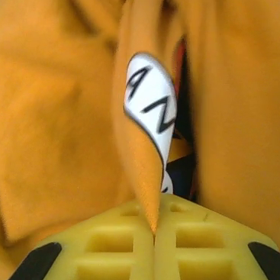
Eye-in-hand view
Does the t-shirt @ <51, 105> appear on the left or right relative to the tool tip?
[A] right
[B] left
B
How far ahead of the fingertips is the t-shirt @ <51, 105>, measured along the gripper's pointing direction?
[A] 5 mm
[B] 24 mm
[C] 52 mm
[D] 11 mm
C
